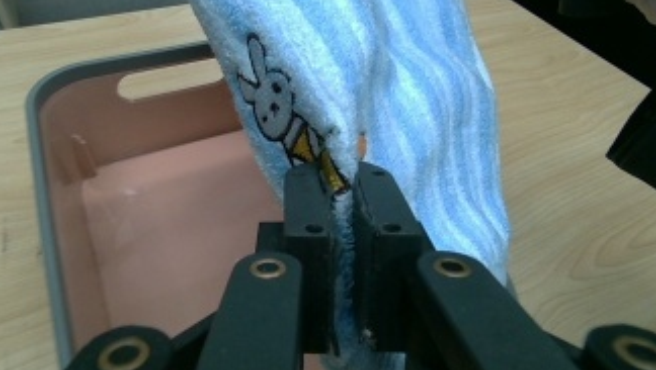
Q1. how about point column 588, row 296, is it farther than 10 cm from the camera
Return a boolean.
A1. True

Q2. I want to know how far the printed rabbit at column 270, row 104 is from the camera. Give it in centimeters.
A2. 11.0 cm, roughly.

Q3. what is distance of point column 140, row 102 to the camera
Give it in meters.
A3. 0.318 m or so.

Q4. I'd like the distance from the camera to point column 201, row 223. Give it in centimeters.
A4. Its depth is about 31.4 cm.

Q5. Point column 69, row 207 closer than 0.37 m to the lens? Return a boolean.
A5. True

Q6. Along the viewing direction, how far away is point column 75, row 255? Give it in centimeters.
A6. Approximately 22.5 cm.

